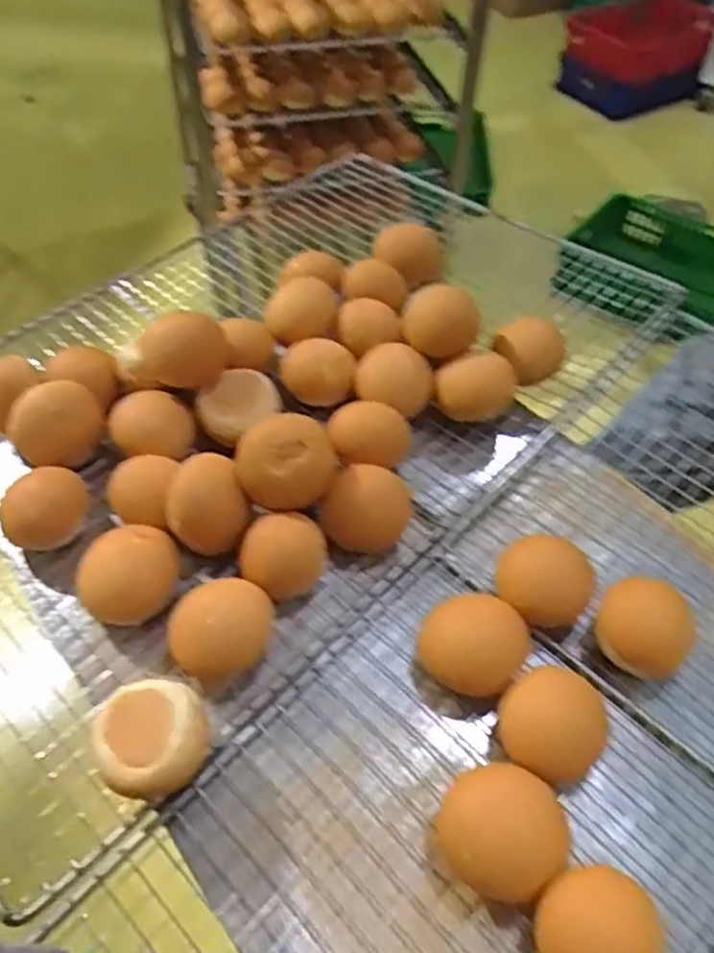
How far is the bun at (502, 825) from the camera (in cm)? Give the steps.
Edge pixels: (502, 762), (502, 903)
Real size ≈ 9.1 cm
Apparent size = 903 − 762 = 141 px
Focal length ≈ 730 px
Distance from the camera = focal length × real size / apparent size = 730 × 9.1 / 141 = 47.1 cm
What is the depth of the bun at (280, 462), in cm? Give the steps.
Edge pixels: (234, 461), (337, 461)
Real size ≈ 8.9 cm
Apparent size = 337 − 234 = 103 px
Distance from the camera = focal length × real size / apparent size = 730 × 8.9 / 103 = 63.1 cm
